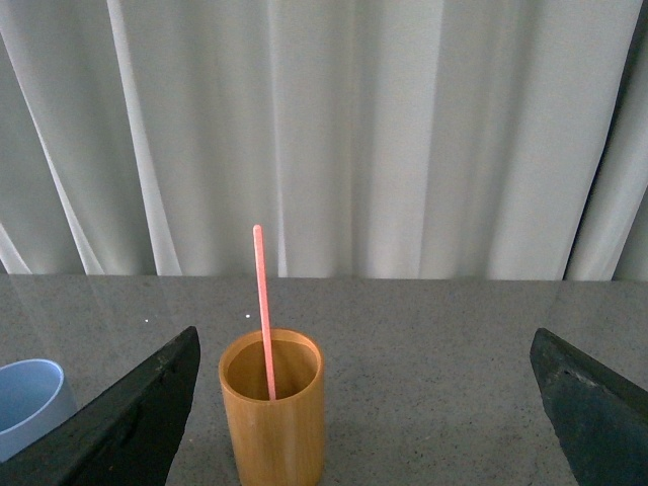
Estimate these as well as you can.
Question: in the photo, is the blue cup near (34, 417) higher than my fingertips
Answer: No.

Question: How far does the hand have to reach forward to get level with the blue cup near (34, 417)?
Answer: 11.9 centimeters.

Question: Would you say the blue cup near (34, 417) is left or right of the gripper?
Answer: Left.

